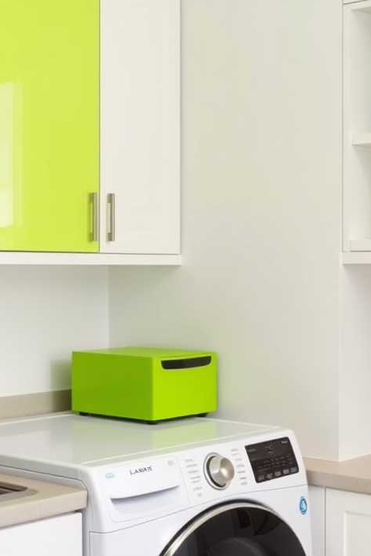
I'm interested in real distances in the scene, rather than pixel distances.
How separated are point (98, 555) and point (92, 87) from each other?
4.17 ft

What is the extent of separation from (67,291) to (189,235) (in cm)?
44

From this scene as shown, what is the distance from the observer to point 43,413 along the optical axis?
3094mm

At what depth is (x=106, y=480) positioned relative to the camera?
2.18 m

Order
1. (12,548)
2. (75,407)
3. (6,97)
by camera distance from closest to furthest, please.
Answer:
(12,548)
(6,97)
(75,407)

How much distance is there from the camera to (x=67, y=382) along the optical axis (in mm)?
3186

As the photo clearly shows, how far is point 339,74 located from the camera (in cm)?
271

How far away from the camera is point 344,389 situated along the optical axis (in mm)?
2717

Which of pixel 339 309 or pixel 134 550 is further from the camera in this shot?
pixel 339 309

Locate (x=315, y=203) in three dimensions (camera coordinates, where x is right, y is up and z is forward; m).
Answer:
(0.35, 0.20, 2.76)

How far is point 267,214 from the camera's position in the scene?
2862mm

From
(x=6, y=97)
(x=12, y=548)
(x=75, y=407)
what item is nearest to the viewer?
(x=12, y=548)

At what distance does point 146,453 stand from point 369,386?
759 millimetres

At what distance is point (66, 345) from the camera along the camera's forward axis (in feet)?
10.5

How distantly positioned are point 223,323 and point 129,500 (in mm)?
865

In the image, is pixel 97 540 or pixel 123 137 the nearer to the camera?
pixel 97 540

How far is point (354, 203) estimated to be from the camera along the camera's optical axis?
2.72m

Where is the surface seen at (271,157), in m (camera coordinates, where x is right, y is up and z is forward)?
(0.24, 0.33, 2.85)

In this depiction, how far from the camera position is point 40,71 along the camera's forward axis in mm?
2651

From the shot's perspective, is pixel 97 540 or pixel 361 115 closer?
pixel 97 540

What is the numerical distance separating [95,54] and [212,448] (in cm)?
111

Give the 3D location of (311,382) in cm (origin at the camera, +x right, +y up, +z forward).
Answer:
(34, -28, 276)

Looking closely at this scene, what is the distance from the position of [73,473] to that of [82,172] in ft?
2.95
